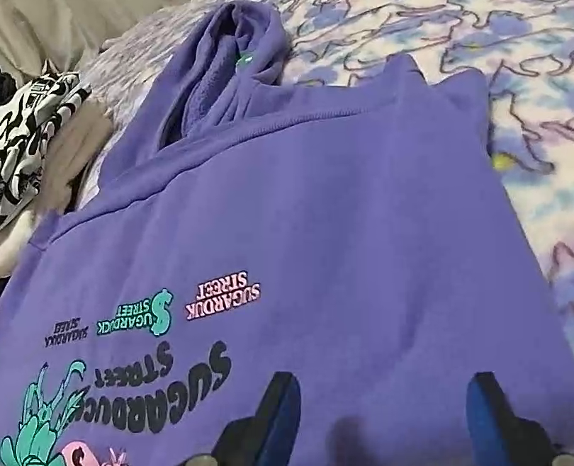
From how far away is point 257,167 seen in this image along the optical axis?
0.913ft

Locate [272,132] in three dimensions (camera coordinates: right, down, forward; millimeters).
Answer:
(-12, -70, 296)

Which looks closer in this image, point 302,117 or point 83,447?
point 83,447

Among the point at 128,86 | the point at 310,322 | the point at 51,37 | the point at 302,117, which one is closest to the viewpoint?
the point at 310,322

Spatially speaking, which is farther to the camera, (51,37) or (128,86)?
(51,37)

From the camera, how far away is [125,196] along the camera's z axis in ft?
1.169

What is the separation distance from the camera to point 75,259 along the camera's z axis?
0.358 metres

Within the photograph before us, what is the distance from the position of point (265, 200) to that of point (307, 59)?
0.240 m

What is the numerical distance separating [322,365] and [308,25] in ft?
1.486

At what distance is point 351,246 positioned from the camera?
0.687 feet

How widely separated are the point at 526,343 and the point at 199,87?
0.426 metres

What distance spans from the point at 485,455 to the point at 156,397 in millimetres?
172

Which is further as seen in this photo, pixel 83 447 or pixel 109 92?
pixel 109 92

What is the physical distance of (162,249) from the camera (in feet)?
0.940

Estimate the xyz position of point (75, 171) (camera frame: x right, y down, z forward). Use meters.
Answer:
(-0.302, -0.090, 0.557)

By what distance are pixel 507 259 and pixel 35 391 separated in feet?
1.073

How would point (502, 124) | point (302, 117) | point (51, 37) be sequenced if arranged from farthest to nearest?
point (51, 37)
point (302, 117)
point (502, 124)

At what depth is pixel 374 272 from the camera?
194 mm

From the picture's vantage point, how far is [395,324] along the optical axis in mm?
172

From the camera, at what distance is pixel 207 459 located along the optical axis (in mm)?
79

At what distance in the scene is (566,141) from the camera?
0.212 metres

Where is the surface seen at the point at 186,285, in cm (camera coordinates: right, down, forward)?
(-5.9, 2.9, 24.6)

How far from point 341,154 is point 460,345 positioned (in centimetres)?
14.2
